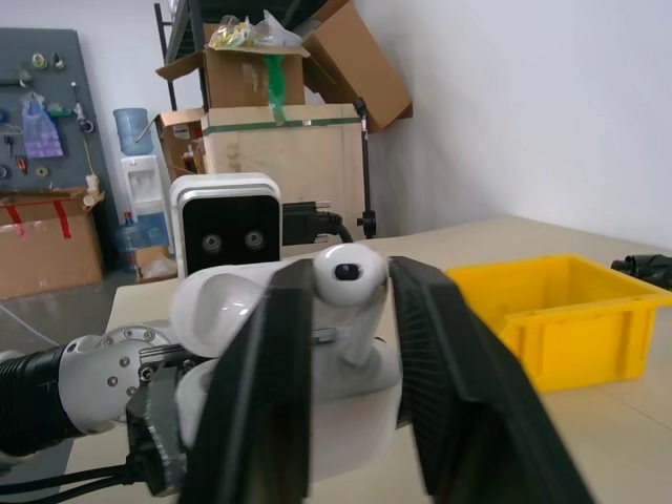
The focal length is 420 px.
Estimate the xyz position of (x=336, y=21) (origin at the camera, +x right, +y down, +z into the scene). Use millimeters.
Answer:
(15, -511, 917)

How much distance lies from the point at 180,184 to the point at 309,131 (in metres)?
0.814

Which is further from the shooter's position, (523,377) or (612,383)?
(612,383)

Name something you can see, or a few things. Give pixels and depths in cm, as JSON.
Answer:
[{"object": "single earbud", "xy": [345, 275], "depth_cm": 9.7}]

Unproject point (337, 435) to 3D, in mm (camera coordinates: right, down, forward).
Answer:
(2, 44, 99)

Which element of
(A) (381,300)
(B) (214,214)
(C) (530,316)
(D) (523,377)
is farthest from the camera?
(C) (530,316)

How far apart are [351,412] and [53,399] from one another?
19.6 cm

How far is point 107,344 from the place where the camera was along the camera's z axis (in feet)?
0.729

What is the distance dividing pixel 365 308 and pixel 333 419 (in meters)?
0.028

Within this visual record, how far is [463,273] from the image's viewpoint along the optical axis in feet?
1.386

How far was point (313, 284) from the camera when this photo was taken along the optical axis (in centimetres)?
9.3

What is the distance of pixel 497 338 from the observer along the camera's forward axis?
2.66 inches

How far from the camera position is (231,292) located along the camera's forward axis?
0.126 m

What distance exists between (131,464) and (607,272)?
422 mm

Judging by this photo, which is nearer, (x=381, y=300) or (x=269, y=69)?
(x=381, y=300)

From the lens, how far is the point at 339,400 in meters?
0.099

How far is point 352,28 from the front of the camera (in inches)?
36.79

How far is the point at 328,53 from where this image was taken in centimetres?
92.0
